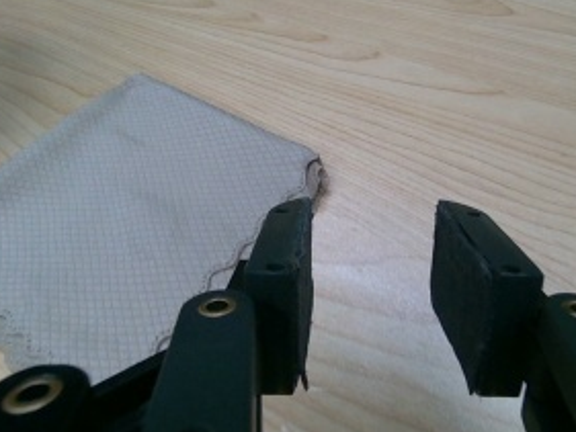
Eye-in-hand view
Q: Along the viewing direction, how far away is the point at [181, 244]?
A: Its depth is about 0.179m.
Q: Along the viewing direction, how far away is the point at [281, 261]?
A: Its depth is about 0.078m.
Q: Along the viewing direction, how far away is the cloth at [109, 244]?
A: Its depth is about 0.186m.
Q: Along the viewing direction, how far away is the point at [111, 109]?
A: Its depth is about 0.238m.
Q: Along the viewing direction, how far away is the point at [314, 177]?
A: Its depth is about 0.184m.
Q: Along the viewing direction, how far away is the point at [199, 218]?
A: Its depth is about 0.185m.
